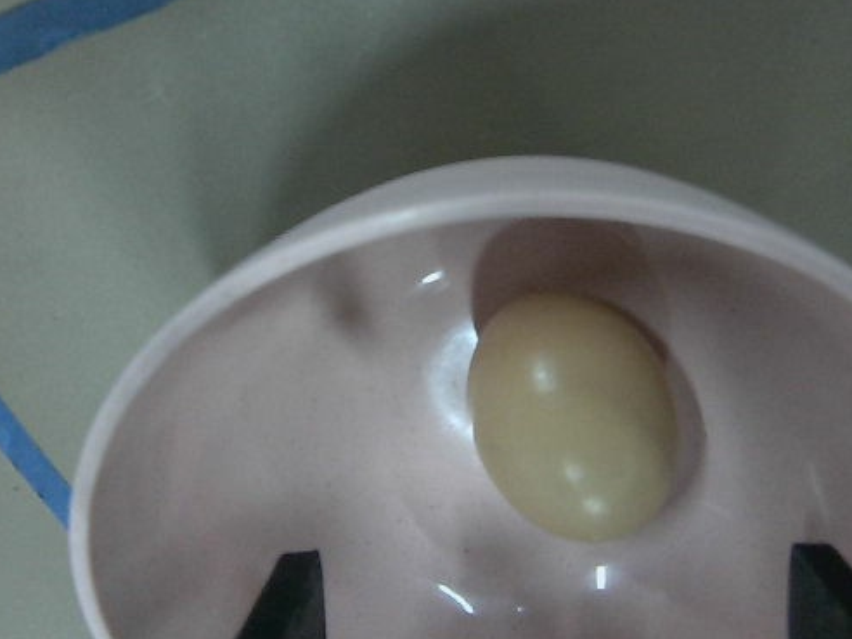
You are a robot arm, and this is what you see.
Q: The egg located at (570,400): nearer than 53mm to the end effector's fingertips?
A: Yes
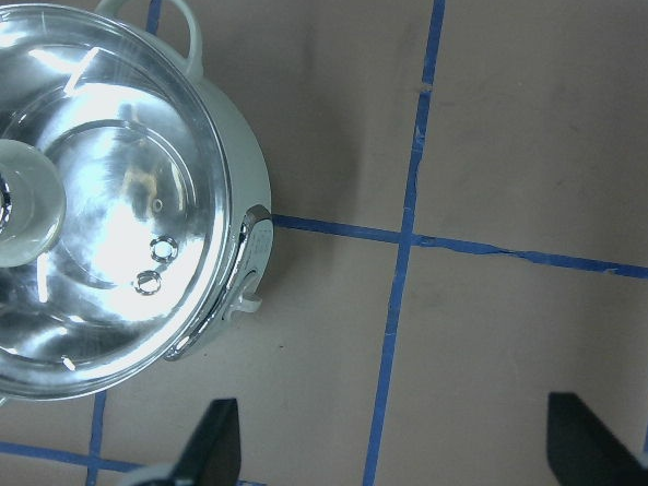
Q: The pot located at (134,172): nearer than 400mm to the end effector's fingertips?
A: Yes
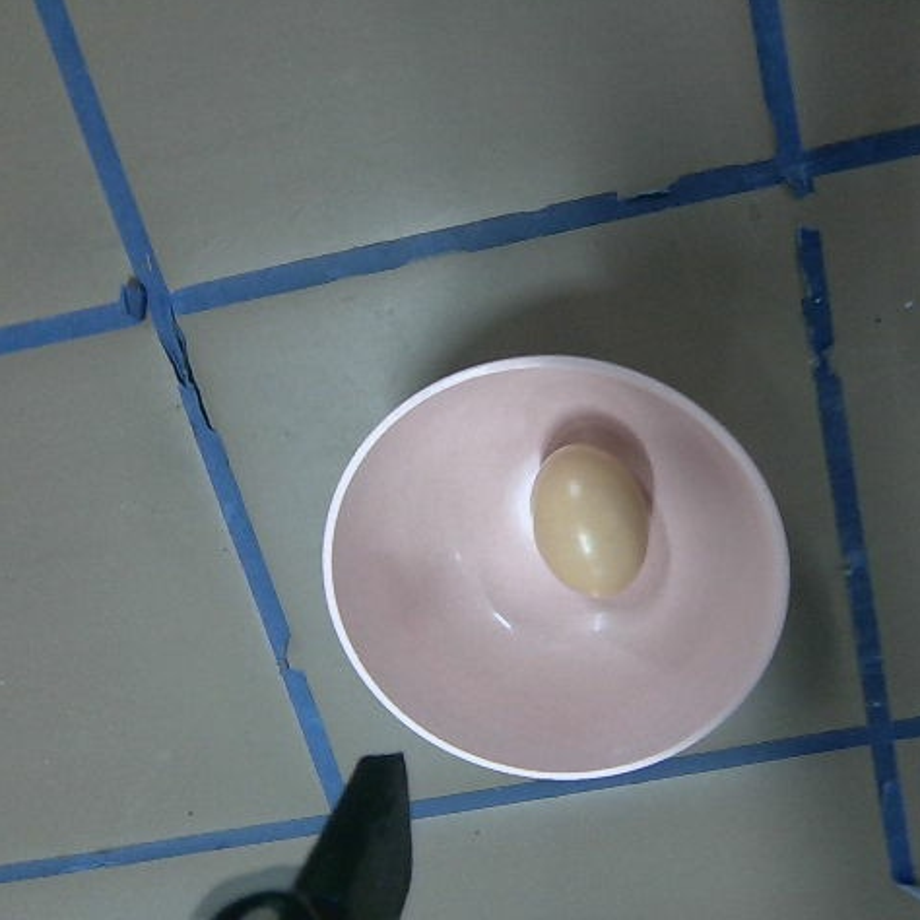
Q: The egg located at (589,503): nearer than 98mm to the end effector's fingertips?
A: No
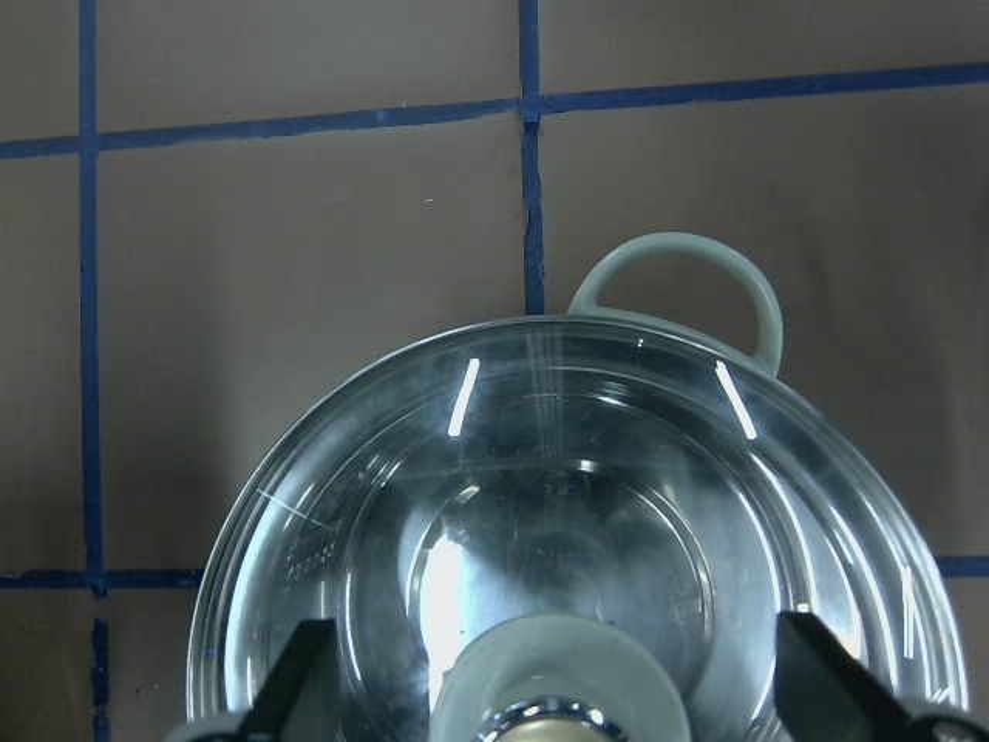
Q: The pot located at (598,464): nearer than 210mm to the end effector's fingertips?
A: Yes
